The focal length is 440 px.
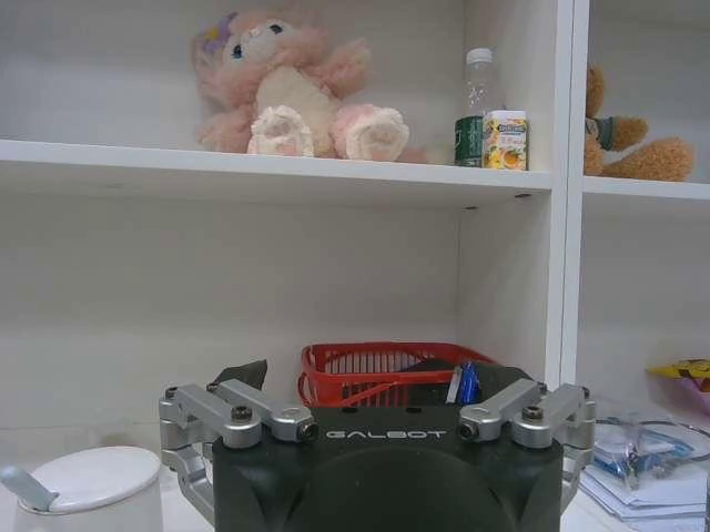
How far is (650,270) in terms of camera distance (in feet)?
2.515

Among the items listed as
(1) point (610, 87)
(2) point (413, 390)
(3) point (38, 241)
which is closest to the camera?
(2) point (413, 390)

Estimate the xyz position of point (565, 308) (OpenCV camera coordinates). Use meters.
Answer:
(0.234, 0.043, 0.472)

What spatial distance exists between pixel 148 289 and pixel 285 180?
0.311 meters

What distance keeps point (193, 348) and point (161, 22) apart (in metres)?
0.470

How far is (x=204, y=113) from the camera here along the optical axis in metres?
0.624

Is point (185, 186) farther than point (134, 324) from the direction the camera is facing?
No

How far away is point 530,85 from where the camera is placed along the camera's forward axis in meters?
0.507

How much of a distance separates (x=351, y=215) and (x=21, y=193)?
1.503 ft

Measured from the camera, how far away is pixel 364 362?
662 millimetres

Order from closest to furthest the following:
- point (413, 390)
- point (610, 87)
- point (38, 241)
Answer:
point (413, 390), point (38, 241), point (610, 87)

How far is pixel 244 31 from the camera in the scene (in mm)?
540

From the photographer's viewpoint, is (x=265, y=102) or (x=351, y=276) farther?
(x=351, y=276)

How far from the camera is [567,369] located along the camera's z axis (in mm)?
474

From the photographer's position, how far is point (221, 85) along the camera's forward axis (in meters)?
0.569

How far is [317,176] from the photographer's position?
1.387ft

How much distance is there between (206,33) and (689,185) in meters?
0.638

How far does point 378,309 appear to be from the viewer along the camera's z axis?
67.8 centimetres

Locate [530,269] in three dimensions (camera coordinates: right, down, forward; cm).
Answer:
(20.8, 0.1, 50.1)

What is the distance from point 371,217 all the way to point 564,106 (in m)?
0.302

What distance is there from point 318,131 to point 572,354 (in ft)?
1.271

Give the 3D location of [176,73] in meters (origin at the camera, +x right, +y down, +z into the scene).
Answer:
(-0.249, -0.281, 0.616)
